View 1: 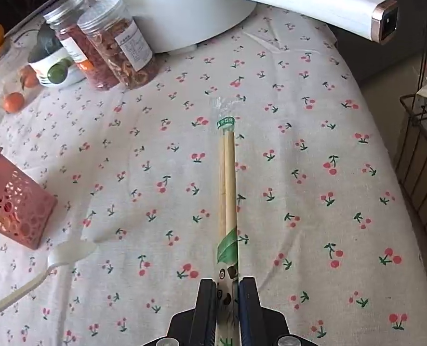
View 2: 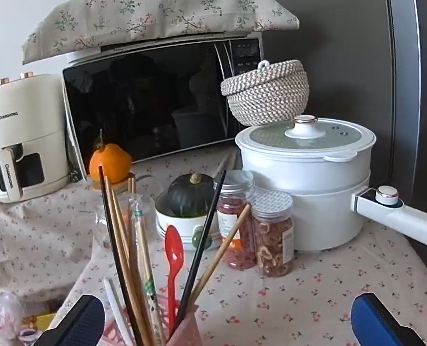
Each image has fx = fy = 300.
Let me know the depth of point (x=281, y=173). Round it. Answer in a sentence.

Relative to the camera, point (x=281, y=173) sits at a depth of 0.41 meters.

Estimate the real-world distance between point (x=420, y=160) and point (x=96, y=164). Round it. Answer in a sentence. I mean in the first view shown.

In the real scene, point (x=420, y=160) and point (x=96, y=164) are separated by 0.44 meters, point to point.

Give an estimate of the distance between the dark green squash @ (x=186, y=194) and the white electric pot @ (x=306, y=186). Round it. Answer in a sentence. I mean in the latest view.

Going straight from the dark green squash @ (x=186, y=194) to the white electric pot @ (x=306, y=186) covers 0.21 meters.

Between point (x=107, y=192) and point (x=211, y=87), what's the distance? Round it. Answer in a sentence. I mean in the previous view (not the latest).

Point (x=107, y=192) and point (x=211, y=87) sit about 0.16 meters from each other.

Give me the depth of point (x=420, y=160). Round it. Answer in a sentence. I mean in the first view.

Along the camera's viewing axis, point (x=420, y=160) is 0.36 meters out.

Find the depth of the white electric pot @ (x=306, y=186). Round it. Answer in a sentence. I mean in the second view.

The depth at the white electric pot @ (x=306, y=186) is 0.40 meters.

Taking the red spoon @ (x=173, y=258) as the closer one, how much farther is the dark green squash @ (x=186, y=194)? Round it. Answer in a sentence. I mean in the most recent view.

Behind the red spoon @ (x=173, y=258), at a greater camera distance, sits the dark green squash @ (x=186, y=194), by 0.23 meters.

